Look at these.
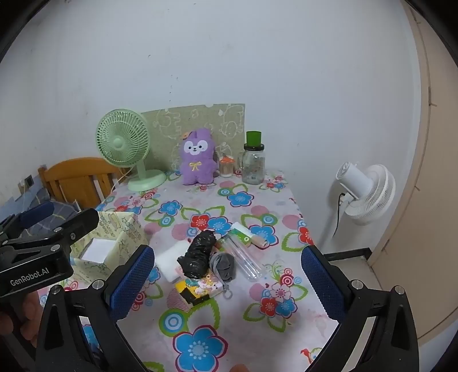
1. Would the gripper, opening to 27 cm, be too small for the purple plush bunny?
No
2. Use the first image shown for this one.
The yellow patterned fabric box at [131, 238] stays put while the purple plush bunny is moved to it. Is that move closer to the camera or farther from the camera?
Closer
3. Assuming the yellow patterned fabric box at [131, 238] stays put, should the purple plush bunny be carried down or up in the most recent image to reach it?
Down
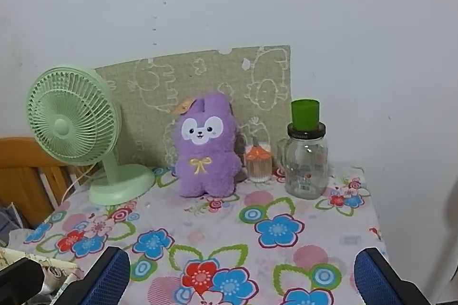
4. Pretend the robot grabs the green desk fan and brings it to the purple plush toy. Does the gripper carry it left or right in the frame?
Right
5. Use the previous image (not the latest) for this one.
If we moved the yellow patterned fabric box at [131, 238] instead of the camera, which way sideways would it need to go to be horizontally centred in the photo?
Right
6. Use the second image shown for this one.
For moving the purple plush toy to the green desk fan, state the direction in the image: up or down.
Up
